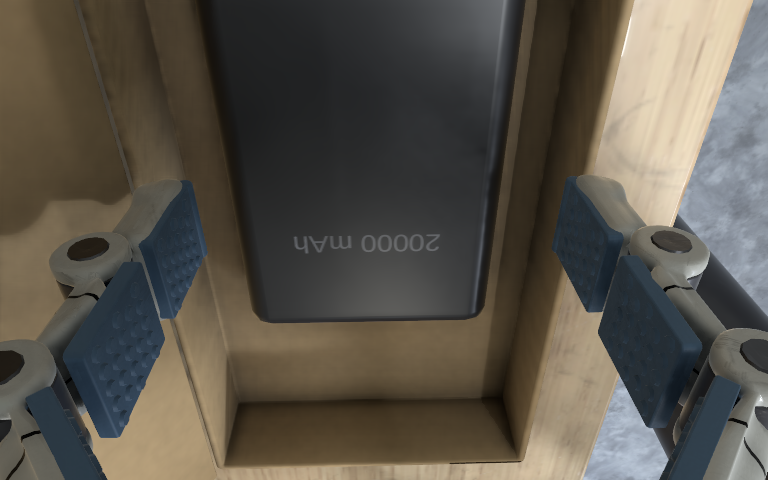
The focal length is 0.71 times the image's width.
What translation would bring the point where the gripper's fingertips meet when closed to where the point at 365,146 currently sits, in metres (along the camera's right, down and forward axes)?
(-0.005, -0.024, 0.022)

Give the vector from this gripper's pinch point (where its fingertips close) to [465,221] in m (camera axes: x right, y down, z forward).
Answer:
(0.027, -0.003, 0.038)

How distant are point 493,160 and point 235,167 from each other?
3.07 inches

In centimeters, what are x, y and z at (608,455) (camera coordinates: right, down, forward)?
(70.9, 68.0, 173.6)

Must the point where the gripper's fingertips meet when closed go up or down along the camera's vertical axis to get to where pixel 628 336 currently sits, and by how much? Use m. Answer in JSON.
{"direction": "down", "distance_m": 0.022}

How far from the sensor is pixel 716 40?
17.1 centimetres

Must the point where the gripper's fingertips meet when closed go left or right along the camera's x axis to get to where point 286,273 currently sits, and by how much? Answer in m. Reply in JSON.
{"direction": "left", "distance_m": 0.032}

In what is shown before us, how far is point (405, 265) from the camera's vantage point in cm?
18.7

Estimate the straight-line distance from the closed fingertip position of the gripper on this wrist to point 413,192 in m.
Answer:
0.035

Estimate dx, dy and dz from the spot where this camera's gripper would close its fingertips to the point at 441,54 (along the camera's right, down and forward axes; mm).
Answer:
(16, -46, 7)

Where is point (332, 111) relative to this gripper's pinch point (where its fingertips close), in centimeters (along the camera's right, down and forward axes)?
(-1.4, -3.3, 1.6)

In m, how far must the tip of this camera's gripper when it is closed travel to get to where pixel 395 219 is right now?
0.037

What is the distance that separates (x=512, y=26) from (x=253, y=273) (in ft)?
0.370

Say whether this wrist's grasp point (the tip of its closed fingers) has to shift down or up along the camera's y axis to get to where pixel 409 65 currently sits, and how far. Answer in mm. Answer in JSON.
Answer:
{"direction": "up", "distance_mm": 44}

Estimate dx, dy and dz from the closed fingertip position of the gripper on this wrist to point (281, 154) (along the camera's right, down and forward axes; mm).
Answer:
(-29, -22, 23)

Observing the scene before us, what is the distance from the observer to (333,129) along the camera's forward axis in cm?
15.9

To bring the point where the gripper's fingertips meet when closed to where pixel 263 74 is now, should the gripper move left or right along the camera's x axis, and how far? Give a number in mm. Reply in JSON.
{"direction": "left", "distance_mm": 32}

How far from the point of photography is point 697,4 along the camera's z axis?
0.539 ft

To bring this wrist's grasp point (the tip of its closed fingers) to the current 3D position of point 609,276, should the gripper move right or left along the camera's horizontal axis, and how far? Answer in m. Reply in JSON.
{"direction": "right", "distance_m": 0.051}

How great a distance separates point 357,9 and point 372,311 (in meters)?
0.103
